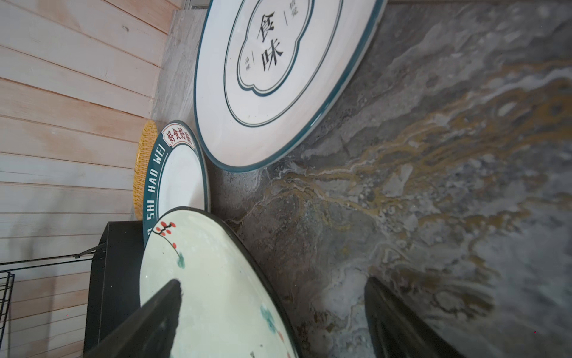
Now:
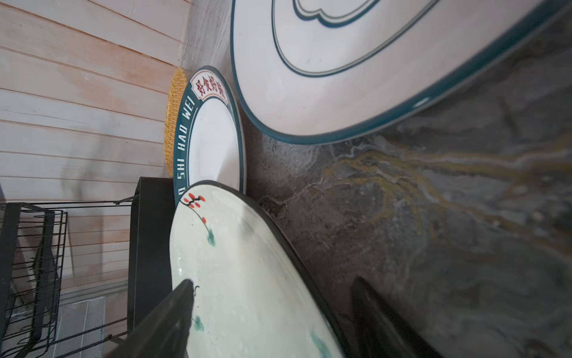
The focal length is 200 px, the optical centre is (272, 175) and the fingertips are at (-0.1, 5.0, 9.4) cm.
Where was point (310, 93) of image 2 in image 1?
[250, 138]
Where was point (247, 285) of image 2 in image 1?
[212, 292]
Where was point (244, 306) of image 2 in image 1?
[211, 316]
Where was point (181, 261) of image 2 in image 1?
[151, 291]
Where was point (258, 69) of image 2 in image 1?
[216, 122]
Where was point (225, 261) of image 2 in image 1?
[194, 279]
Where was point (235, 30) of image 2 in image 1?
[197, 94]
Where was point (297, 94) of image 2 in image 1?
[242, 138]
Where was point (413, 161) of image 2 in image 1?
[310, 176]
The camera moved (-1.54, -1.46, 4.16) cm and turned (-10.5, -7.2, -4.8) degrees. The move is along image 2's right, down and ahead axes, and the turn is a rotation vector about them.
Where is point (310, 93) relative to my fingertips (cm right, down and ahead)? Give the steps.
In image 1: (250, 138)
Lens distortion: small
With the camera's turn undone = (250, 138) rotated by (10.5, 7.2, 4.8) degrees = (280, 98)
Disparity in x = 280 - 310 = -30 px
Pixels from centre = 280 - 272 = 8 px
Depth = (focal length * move right - pixels from centre * move ahead) / disparity = (200 * (-1.54) - 8 * 4.16) / (-30) = (-308 - 33.28) / (-30) = -341.28 / (-30) = 11.4 cm
Right of the camera: about 2.2 cm
Down from the camera: about -4.4 cm
Offset = (right, down, depth) - fingertips = (2.2, -4.4, 11.4) - (-0.1, 5.0, 9.4) = (2.3, -9.4, 2.0) cm
Between the fingers? no
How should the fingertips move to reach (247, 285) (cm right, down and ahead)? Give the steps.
In image 1: (212, 292)
Lens distortion: small
With the camera's turn undone = (212, 292) rotated by (10.5, 7.2, 4.8) degrees = (235, 241)
Disparity in y = 241 - 285 = -44 px
Pixels from centre = 241 - 175 = 66 px
Depth = (focal length * move down - pixels from centre * move ahead) / disparity = (200 * (-1.46) - 66 * 4.16) / (-44) = (-292 - 274.56) / (-44) = -566.56 / (-44) = 12.9 cm
Right of the camera: about -1.6 cm
Down from the camera: about 6.6 cm
Offset = (right, down, depth) - fingertips = (-1.6, 6.6, 12.9) - (-0.1, 5.0, 9.4) = (-1.5, 1.6, 3.5) cm
Between the fingers? no
